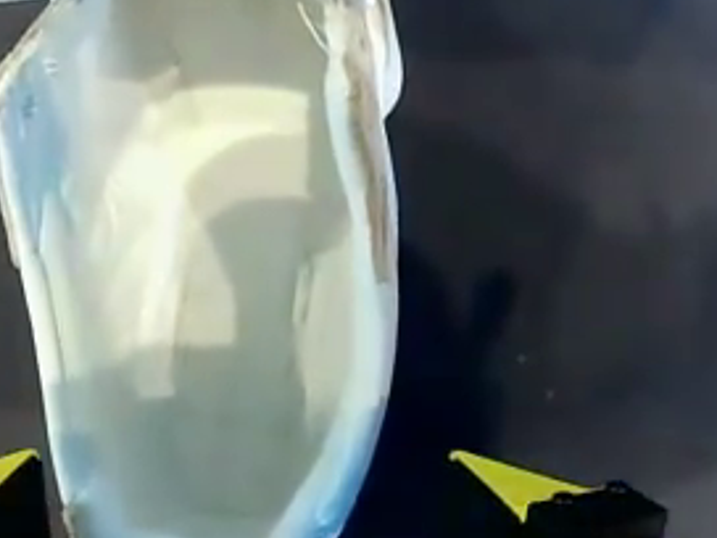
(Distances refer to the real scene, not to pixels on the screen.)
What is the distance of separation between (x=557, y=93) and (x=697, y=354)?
5.51 inches

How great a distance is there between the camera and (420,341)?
21.3 centimetres

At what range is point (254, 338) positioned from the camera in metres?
0.199

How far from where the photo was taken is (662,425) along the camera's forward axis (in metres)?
0.230

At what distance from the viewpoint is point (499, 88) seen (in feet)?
0.729

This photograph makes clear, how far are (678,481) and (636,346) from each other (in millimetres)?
79

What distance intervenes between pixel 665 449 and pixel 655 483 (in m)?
0.017

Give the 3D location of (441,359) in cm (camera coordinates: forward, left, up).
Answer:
(21.4, -3.3, -3.5)

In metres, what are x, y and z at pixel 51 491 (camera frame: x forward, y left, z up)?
(0.190, 0.121, -0.094)

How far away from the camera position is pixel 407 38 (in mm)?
217

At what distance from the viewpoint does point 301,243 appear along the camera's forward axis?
0.201m

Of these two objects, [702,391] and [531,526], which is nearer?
[531,526]

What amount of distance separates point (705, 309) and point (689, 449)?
0.222 feet

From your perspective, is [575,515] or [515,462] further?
[515,462]

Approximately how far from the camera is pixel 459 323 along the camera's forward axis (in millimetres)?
216

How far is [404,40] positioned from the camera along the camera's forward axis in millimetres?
217

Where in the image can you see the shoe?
(201, 209)
